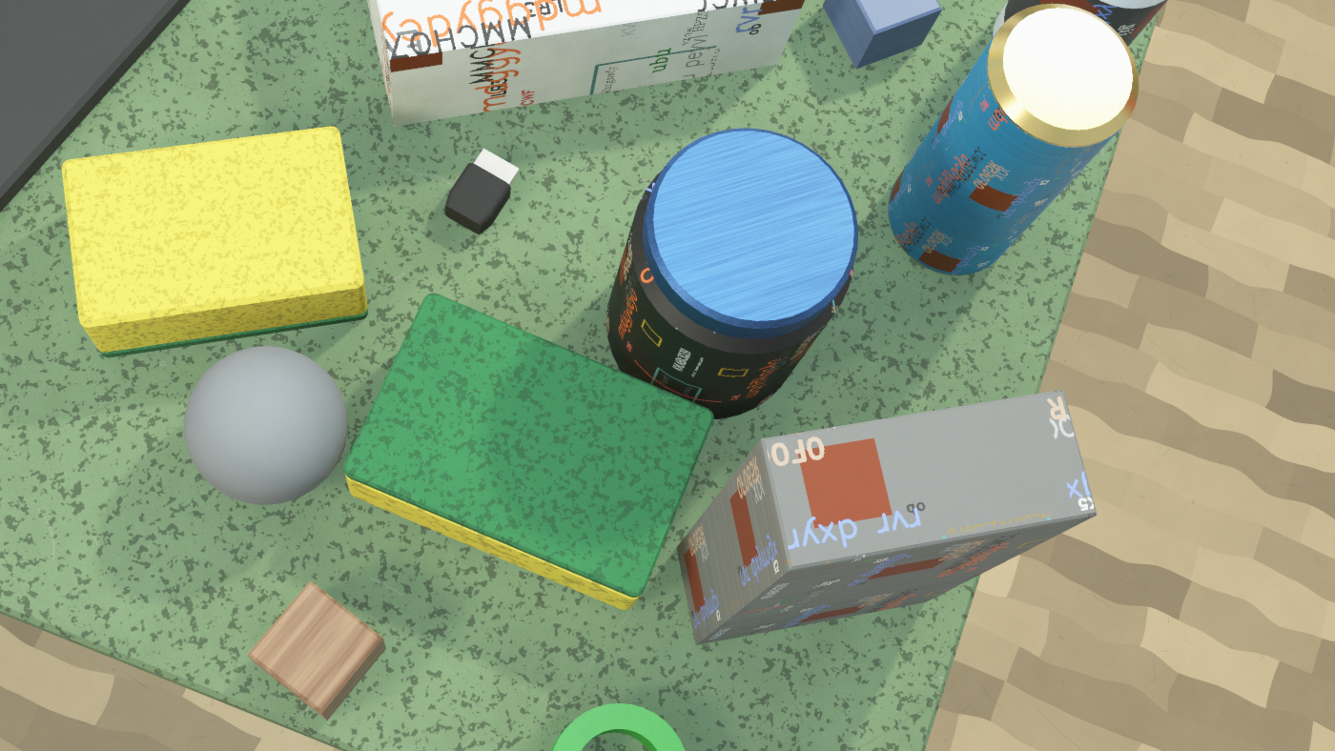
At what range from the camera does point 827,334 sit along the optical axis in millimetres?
637

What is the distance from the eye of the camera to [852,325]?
64.0 centimetres

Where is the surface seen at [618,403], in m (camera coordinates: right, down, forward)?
(-0.018, 0.010, 0.578)

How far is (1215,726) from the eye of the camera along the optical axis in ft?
4.564

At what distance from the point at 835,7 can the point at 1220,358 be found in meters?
0.949

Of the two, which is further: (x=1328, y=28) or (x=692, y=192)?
(x=1328, y=28)

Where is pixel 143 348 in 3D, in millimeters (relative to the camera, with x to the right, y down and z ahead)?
(-195, -10, 593)

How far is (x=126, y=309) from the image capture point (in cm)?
56.2

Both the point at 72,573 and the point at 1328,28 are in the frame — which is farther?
the point at 1328,28

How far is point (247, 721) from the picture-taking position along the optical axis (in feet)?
4.211

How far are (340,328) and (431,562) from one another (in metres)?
0.098

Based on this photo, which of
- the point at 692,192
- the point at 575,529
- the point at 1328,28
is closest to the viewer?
the point at 692,192

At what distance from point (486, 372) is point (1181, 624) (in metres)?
1.013

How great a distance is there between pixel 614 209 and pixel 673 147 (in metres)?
0.037

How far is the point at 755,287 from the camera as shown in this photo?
518 mm

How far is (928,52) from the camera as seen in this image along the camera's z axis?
680 mm

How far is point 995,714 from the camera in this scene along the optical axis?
136.8 centimetres
